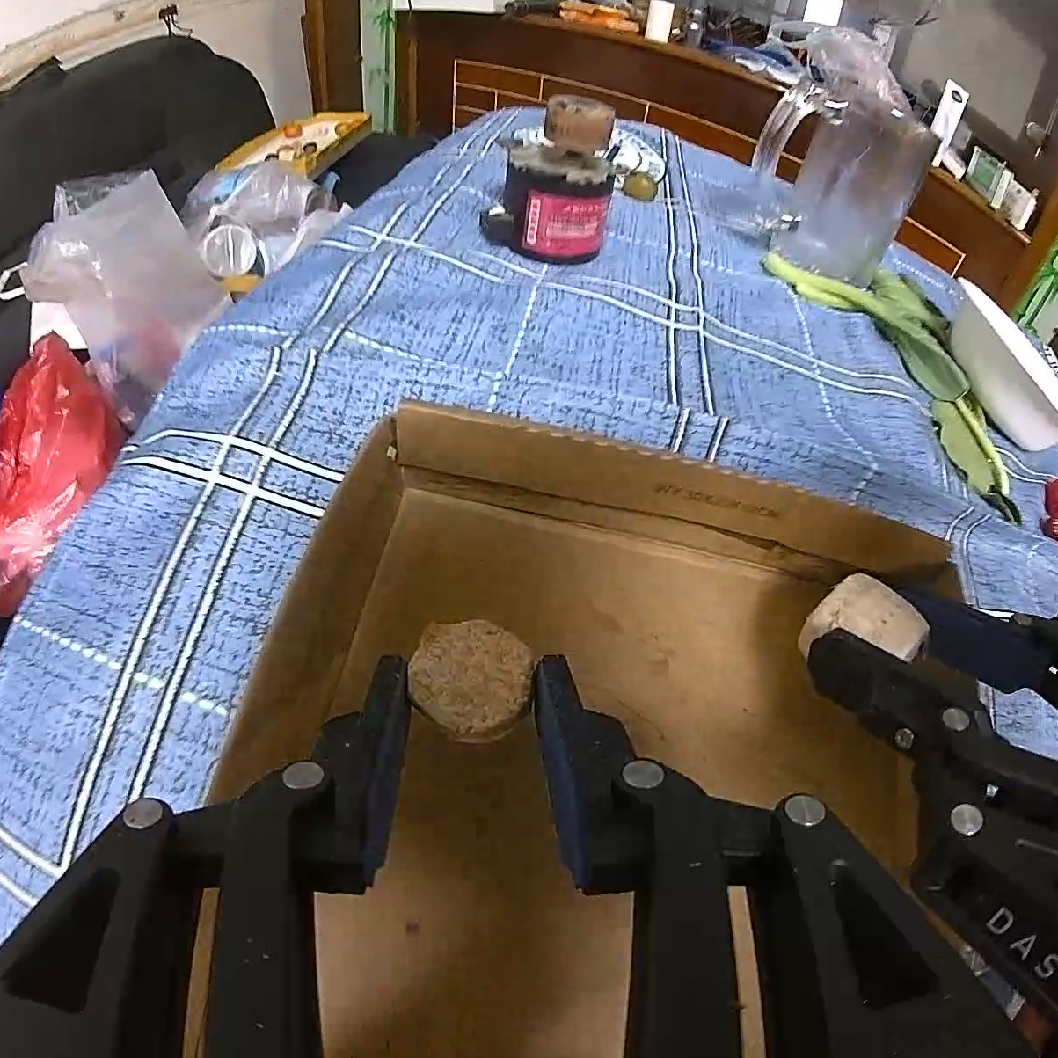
how far away is the round brown fruit from the camera in this shot
A rough figure will do.
=> The camera is 11 centimeters from the round brown fruit.
will need to grip the round brown fruit, how wide is it
A rough figure will do.
=> That'd be about 3 centimeters.
Which would the camera see as farther away: the red label or the open cardboard box?
=> The red label lies farther out.
Range to the blue plaid tablecloth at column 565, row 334? A rough figure will do.
=> The blue plaid tablecloth sits about 23 centimeters away.
